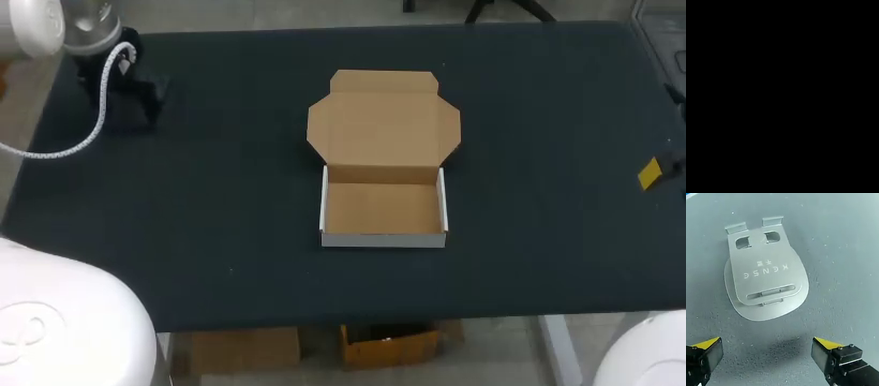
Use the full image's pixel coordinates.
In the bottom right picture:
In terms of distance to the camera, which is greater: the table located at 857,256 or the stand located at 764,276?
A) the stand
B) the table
B
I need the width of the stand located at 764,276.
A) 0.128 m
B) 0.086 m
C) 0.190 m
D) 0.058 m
B
